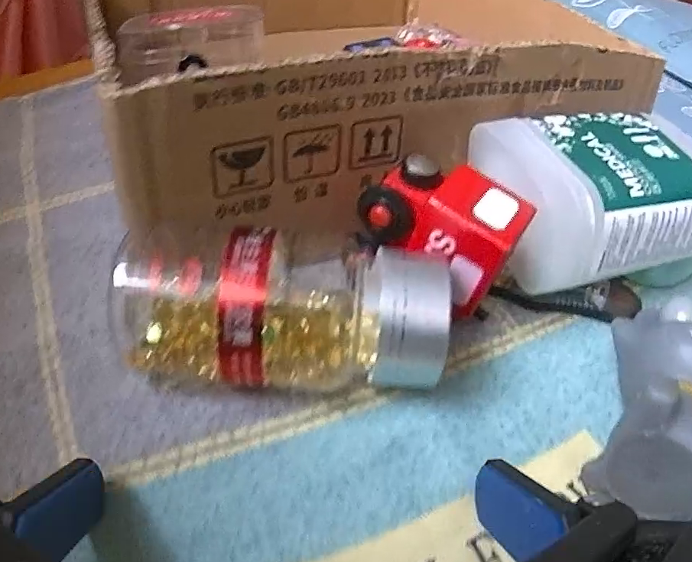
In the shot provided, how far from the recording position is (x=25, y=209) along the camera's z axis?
230 millimetres

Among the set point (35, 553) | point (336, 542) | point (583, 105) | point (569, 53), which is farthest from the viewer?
point (583, 105)

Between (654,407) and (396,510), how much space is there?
75mm

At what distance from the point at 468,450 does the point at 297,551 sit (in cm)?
5.8

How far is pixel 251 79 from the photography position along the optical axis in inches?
6.31

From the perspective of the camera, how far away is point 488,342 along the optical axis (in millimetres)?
193

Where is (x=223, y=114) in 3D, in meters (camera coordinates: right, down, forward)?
(-0.036, -0.050, 0.164)

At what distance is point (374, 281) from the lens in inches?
5.93

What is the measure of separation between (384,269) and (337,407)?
0.149 feet

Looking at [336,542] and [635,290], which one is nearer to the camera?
[336,542]

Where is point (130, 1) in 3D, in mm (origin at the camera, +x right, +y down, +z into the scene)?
(-139, -192, 332)

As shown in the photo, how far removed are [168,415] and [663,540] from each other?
0.135 metres

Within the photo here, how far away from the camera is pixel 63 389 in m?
0.162

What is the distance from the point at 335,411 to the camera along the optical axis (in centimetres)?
16.7

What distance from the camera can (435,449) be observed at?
0.525ft

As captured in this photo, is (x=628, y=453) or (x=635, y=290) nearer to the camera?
(x=628, y=453)

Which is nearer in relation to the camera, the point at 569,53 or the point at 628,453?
the point at 628,453

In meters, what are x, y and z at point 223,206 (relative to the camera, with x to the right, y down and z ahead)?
(-0.040, -0.025, 0.186)

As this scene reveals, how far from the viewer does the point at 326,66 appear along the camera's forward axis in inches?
6.62

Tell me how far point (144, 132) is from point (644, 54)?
0.218 m

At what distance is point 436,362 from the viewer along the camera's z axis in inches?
5.99

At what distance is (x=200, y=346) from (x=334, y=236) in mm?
81

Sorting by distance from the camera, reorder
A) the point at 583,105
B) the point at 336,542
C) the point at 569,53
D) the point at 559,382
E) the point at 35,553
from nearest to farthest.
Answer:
the point at 35,553, the point at 336,542, the point at 559,382, the point at 569,53, the point at 583,105
